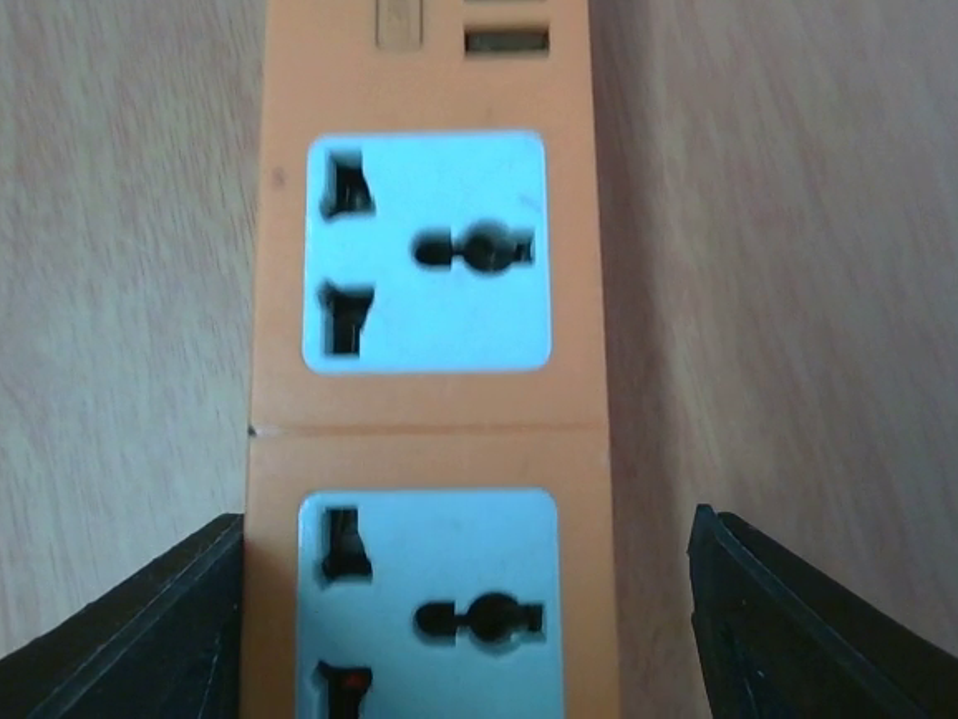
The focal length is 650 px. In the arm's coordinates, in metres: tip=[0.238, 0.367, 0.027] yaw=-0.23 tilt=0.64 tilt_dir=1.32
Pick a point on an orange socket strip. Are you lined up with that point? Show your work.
Orange socket strip: at (387, 43)
Where the gripper would land if lowered vertically: (476, 547)
Offset right in the image ≈ -0.014 m
Offset up in the image ≈ 0.074 m
Image right, in the arm's axes = (cos(yaw), sin(yaw)) = (cos(-0.23), sin(-0.23)) = (0.974, -0.228)
Image up, in the arm's axes = (-sin(yaw), cos(yaw)) = (0.228, 0.974)
Move = offset right · image right + offset up · image up = -0.014 · (0.974, -0.228) + 0.074 · (0.228, 0.974) = (0.003, 0.075) m
Goal = tip + move = (0.238, 0.367) + (0.003, 0.075) = (0.241, 0.442) m
Length of the move = √(0.003² + 0.075²) = 0.075 m
Lined up (within 0.02 m)? 0.075 ≥ 0.02, so no
